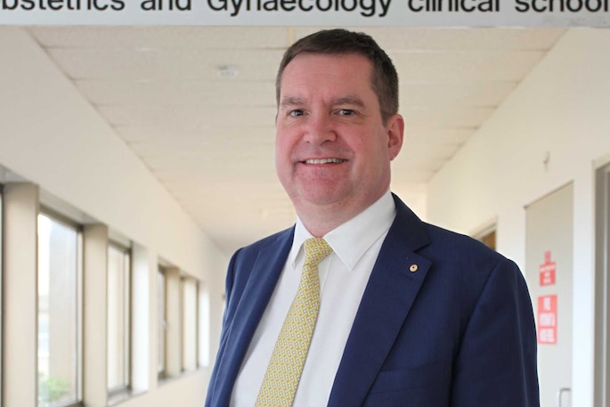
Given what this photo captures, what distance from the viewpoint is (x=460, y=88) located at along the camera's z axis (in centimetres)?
528

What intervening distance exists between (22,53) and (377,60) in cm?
310

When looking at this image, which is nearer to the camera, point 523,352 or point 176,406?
point 523,352

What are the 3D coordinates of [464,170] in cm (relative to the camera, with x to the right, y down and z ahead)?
(127, -26, 695)

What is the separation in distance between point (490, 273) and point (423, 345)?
5.5 inches

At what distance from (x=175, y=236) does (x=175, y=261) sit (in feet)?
0.95

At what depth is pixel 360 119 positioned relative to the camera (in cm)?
136

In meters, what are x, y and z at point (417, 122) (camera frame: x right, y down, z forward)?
(0.79, -0.57, 6.17)

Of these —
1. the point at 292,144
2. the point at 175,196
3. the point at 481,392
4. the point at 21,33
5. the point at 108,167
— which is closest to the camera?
the point at 481,392

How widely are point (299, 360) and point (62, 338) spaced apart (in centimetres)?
484

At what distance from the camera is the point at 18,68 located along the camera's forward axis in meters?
4.05

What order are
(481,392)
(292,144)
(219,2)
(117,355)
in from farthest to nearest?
(117,355)
(219,2)
(292,144)
(481,392)

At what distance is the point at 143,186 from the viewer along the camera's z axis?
7.79 metres

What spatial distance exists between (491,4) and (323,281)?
1197mm

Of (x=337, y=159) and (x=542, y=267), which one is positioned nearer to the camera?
(x=337, y=159)

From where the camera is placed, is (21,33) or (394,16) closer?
(394,16)

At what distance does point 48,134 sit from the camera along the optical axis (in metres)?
4.59

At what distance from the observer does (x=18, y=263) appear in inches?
171

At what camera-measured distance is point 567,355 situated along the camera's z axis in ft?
14.0

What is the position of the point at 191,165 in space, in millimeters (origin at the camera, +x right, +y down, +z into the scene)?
(-1018, -344, 7827)

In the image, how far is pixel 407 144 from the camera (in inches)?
273

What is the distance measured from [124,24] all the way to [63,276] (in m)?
3.90

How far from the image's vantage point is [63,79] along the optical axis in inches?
194
